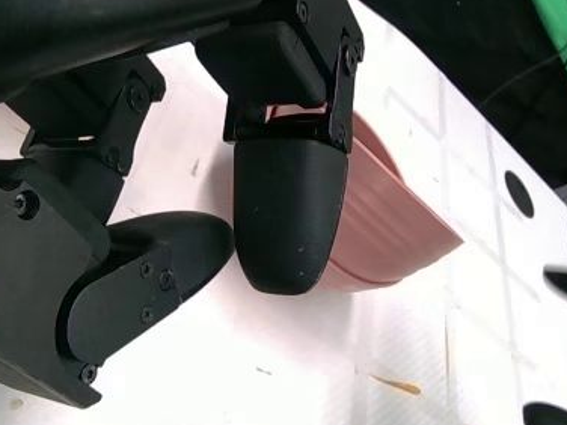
Query: Estimate the distance from the camera to the single bowl at pixel (391, 228).
Result: The single bowl at pixel (391, 228) sits about 0.264 metres away.
Query: How far does the point at (32, 398) sit from the single bowl at pixel (391, 228)?
Result: The distance is about 0.156 metres.
Query: Which is farther away in this picture, the point at (480, 376) or the point at (14, 131)?
Result: That would be the point at (480, 376).
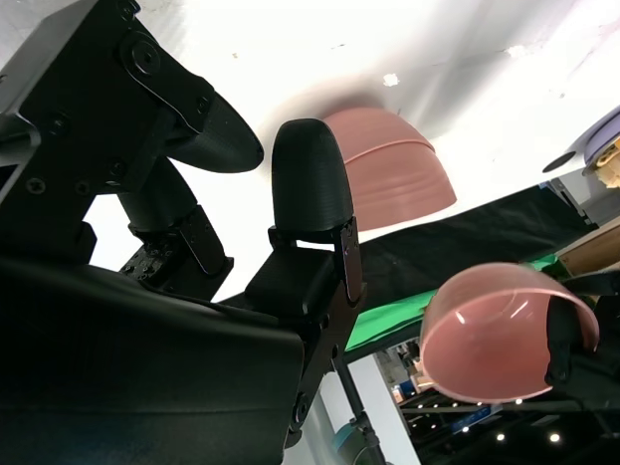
Query: Estimate the distance from the camera to the point at (384, 23).
Result: The point at (384, 23) sits about 0.250 metres away.
Query: How far does the point at (417, 417) sit from the point at (514, 420)?
Result: The distance is about 1.150 metres.
Query: Which is farther away in this picture, the point at (513, 436) or the point at (559, 363)?
Result: That would be the point at (513, 436).
